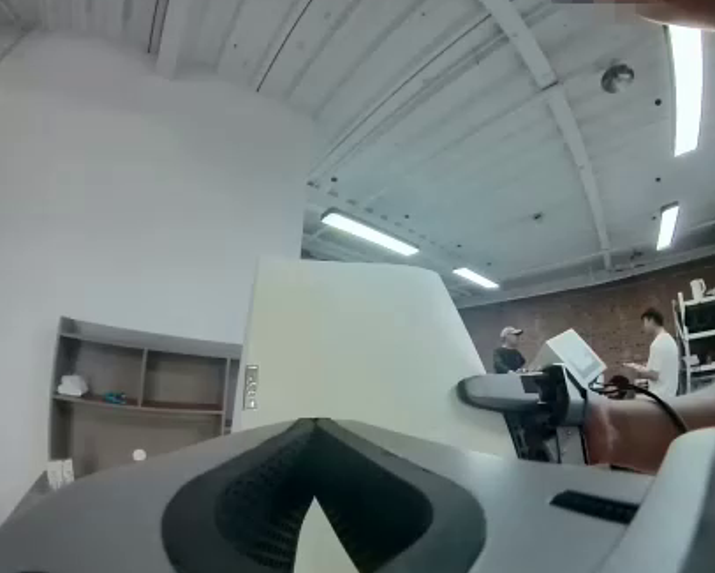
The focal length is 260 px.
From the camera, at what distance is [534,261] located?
4.405 metres

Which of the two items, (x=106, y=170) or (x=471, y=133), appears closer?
(x=106, y=170)

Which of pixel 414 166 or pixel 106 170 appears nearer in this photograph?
pixel 106 170

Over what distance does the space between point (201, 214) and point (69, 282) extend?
25.39 inches

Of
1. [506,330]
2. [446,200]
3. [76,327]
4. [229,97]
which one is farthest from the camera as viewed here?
[506,330]

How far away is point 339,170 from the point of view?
2.312 metres

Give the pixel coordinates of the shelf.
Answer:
(145,399)

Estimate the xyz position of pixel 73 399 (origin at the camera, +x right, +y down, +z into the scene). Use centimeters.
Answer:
(-91.3, 38.8, 53.6)

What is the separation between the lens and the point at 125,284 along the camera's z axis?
0.809m

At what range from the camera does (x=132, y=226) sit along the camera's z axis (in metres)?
0.859

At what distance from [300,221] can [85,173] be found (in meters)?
1.103

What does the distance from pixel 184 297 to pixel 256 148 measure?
94.0 cm

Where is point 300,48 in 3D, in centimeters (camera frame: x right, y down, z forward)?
(-27.7, -138.6, 120.5)

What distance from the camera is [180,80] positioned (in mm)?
1084

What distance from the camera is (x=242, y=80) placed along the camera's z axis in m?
1.344

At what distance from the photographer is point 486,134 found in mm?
1882

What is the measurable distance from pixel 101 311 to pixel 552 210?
4062 mm

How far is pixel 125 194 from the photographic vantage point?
0.849 meters
